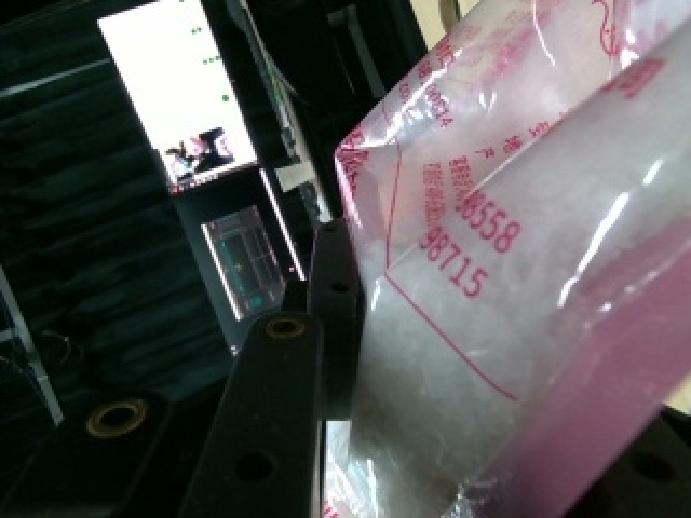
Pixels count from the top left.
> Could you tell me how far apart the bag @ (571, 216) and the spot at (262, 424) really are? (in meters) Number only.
0.049
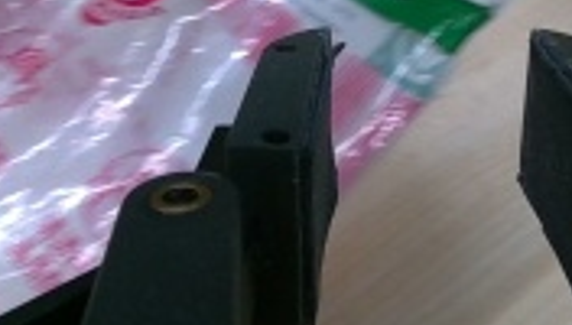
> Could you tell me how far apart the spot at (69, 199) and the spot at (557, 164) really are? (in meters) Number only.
0.087
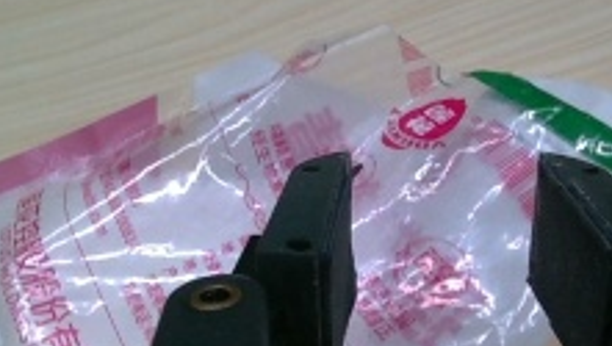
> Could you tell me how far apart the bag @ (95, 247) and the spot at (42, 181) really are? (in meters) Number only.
0.050
